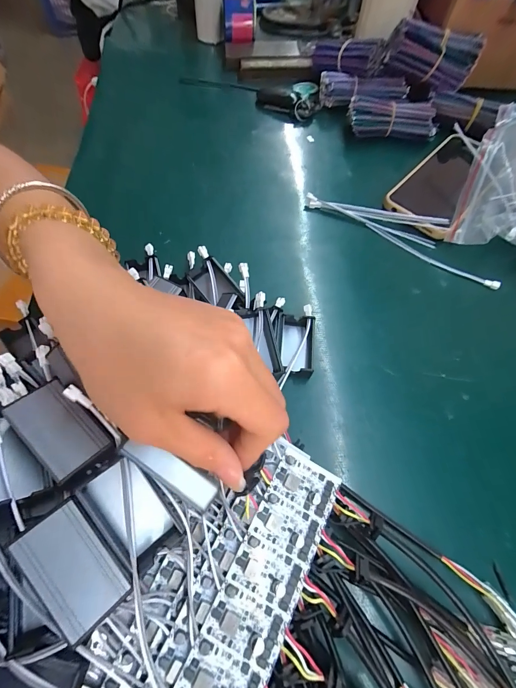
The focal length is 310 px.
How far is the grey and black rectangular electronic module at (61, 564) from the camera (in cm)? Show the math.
Opposite edges: (38, 523), (103, 620)
True size ≈ 5.3 cm
Apparent size = √((103 - 38)² + (620 - 523)²) = 117 px
Distance from the camera = focal length × true size / apparent size = 310 × 5.3 / 117 = 14.0 cm
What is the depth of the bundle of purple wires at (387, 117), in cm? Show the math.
Opposite edges: (347, 113), (434, 117)
True size ≈ 10.9 cm
Apparent size = √((434 - 347)² + (117 - 113)²) = 87 px
Distance from the camera = focal length × true size / apparent size = 310 × 10.9 / 87 = 38.8 cm
